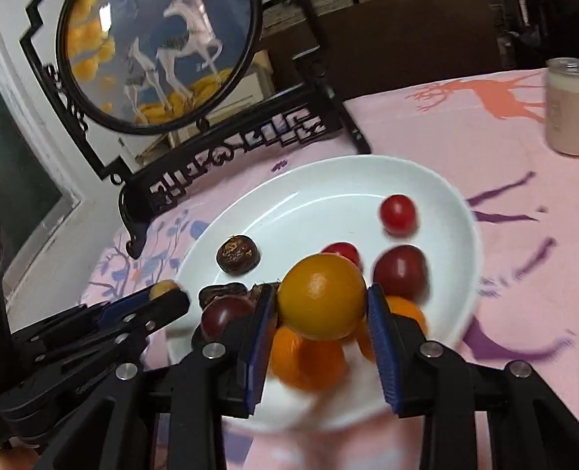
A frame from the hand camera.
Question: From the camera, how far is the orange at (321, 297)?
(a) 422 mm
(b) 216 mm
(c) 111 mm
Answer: c

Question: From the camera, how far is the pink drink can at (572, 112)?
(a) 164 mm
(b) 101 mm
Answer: a

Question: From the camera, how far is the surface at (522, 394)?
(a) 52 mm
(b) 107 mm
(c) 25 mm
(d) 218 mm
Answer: a

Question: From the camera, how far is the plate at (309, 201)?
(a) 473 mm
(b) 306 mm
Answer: b

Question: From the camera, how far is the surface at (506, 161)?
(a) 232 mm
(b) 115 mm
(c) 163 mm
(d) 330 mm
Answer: a

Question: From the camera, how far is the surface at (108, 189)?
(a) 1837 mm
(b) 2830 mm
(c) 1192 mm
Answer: c

